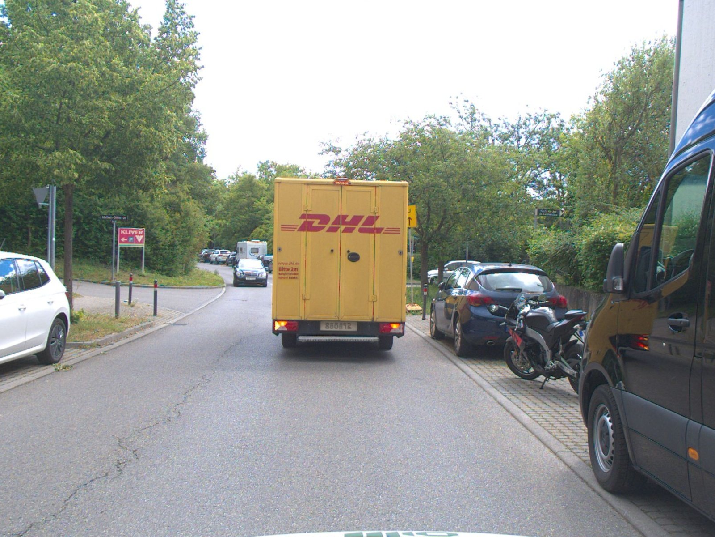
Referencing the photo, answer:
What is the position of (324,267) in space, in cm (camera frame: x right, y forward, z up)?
(-50, 1093, 2)

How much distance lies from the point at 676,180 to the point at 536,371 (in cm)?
563

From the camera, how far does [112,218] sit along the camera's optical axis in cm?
3152

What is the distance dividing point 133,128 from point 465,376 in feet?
23.4

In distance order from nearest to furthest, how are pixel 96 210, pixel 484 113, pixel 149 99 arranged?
1. pixel 149 99
2. pixel 96 210
3. pixel 484 113

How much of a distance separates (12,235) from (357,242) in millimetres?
26105

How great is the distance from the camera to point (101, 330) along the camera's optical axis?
13.6 m

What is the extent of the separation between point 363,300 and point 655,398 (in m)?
6.94

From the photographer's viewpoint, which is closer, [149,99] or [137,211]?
[149,99]

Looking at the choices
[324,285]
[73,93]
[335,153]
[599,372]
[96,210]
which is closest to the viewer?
[599,372]

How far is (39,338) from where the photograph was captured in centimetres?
936

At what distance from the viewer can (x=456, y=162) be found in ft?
75.3

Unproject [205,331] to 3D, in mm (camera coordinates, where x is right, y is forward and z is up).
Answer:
(-3275, 15561, -1288)

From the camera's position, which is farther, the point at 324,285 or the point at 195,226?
the point at 195,226

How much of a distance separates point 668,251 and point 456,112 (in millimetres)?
49278

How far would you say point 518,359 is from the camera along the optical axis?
31.3 feet

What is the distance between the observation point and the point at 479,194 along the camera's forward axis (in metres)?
23.6

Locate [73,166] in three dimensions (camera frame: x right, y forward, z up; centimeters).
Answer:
(-464, 1181, 158)

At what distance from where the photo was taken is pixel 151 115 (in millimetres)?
13461

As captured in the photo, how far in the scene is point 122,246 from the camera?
32.8m

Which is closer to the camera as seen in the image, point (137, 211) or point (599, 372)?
point (599, 372)

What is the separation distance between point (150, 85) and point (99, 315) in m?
5.67

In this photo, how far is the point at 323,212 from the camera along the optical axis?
10953 mm
